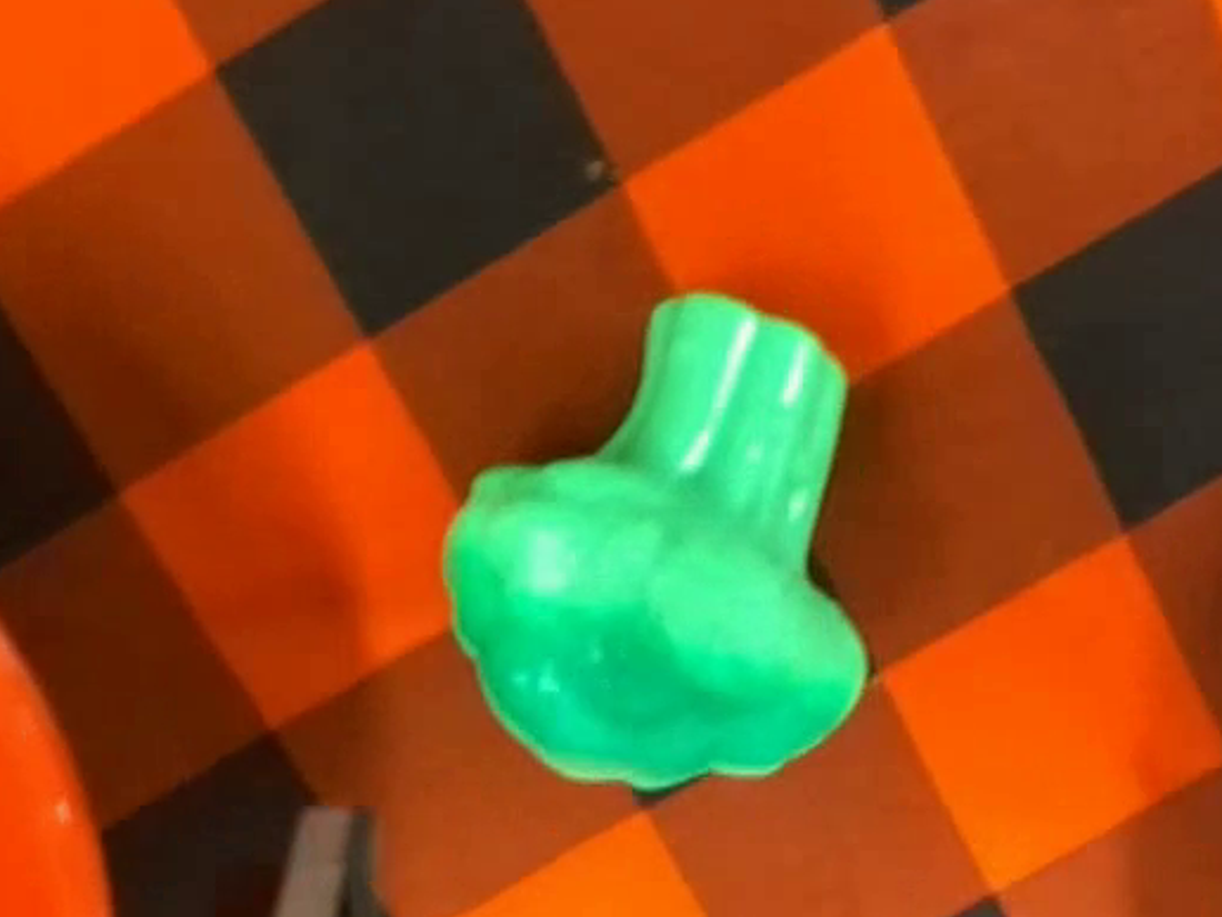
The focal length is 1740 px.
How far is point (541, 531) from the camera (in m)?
0.201
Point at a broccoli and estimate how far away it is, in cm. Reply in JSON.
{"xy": [661, 645], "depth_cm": 19.9}
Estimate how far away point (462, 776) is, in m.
0.256
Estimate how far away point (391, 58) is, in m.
0.229
